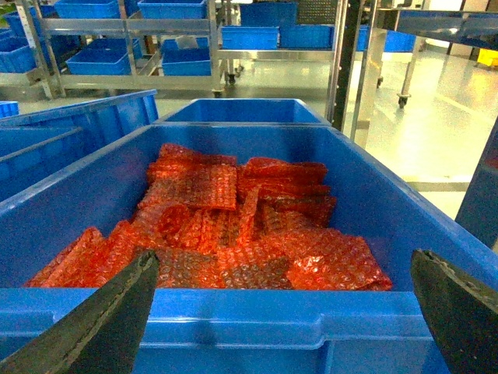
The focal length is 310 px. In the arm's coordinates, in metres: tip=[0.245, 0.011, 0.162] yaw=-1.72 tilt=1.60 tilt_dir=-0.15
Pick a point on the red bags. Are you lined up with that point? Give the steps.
Red bags: at (226, 234)
Going straight down, the gripper lands: below the image
Error right in the image ~ -0.046 m
Error up in the image ~ 0.237 m
Image right, in the arm's axes = (cos(yaw), sin(yaw)) = (cos(-1.72), sin(-1.72)) = (-0.149, -0.989)
Image up, in the arm's axes = (-sin(yaw), cos(yaw)) = (0.989, -0.149)
Move = error right * image right + error up * image up = -0.046 * (-0.149, -0.989) + 0.237 * (0.989, -0.149) = (0.241, 0.010) m
Target = tip + move = (0.245, 0.011) + (0.241, 0.010) = (0.486, 0.021) m
Length of the move = sqrt(0.241**2 + 0.010**2) = 0.241 m
Lined up (within 0.02 m)? 0.241 >= 0.02, so no
